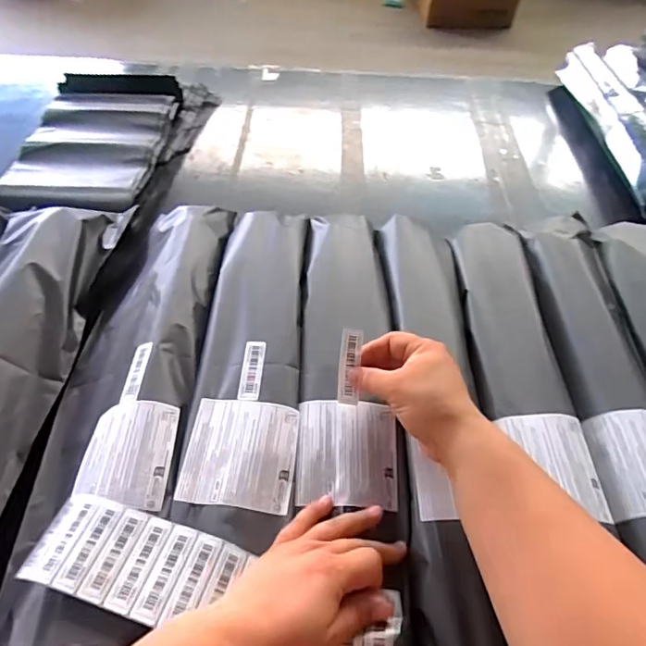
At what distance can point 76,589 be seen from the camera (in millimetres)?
388

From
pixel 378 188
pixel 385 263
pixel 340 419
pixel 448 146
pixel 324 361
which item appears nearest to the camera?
pixel 340 419

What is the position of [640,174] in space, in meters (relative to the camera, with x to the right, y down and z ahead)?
(0.534, -0.249, 0.877)

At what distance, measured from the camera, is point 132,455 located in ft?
1.526

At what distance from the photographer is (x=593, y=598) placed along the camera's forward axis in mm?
295

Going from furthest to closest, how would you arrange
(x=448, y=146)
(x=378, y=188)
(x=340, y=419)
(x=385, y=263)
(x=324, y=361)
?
(x=448, y=146) > (x=378, y=188) > (x=385, y=263) > (x=324, y=361) > (x=340, y=419)

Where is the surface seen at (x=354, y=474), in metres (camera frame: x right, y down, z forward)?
(0.028, 0.135, 0.467)

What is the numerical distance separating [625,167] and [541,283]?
0.419 meters

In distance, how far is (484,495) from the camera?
0.364 m

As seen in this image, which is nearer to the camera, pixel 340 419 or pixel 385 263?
pixel 340 419

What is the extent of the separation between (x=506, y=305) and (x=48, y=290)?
0.531 m

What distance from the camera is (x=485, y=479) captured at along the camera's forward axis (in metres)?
0.367

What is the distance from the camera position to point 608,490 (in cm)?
48.0

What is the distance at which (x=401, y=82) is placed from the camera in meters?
1.166

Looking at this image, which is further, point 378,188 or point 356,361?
point 378,188

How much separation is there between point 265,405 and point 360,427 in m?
0.092

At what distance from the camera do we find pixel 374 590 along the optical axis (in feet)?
1.244

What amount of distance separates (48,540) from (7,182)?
23.49 inches

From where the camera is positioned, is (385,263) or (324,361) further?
(385,263)

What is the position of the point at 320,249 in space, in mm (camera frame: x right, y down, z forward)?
(-3, -93, 661)

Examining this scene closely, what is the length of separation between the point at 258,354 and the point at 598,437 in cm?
34.5

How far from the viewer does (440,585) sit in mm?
404

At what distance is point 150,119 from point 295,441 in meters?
0.703
